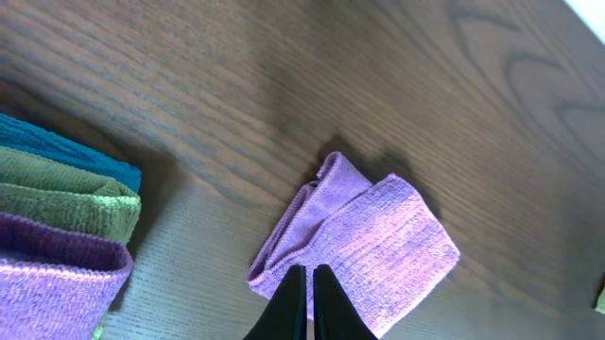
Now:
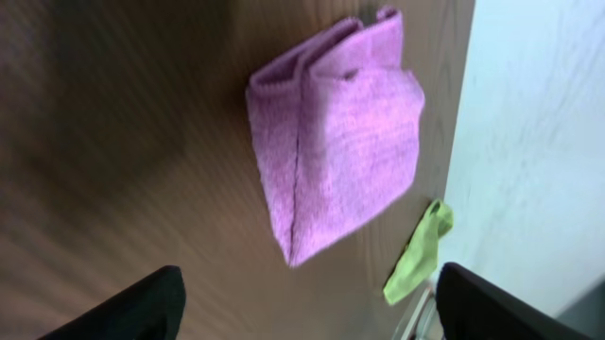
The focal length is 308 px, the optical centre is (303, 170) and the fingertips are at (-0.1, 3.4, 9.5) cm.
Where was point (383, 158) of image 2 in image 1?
[398, 258]
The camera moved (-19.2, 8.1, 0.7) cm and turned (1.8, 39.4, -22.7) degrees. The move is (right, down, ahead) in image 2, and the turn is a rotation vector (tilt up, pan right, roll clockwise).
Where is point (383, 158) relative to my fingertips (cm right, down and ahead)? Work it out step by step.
Match in image 1: (398, 258)
Lens distortion: small
Without the rotation = (398, 258) rotated by (-1.8, -39.4, 22.7) degrees = (133, 263)
Shift in x = 133 - 383 = -250 px
Pixels from centre = 133 - 303 = -170 px
Depth = (focal length * move right - pixels from centre * move ahead) / shift = (308 * (-19.2) - (-170) * 0.7) / (-250) = (-5913.6 - (-119)) / (-250) = -5794.6 / (-250) = 23.2 cm
Right of the camera = (x - centre x) * depth / focal length = (383 - 303) * 23.2 / 308 = 6.0 cm
Down from the camera = (y - centre y) * depth / focal length = (158 - 170) * 23.2 / 308 = -0.9 cm
From the fingertips = (right, down, depth) - fingertips = (6.0, -0.9, 23.2) - (-0.1, 3.4, 9.5) = (6.1, -4.3, 13.7) cm
Between the fingers? no
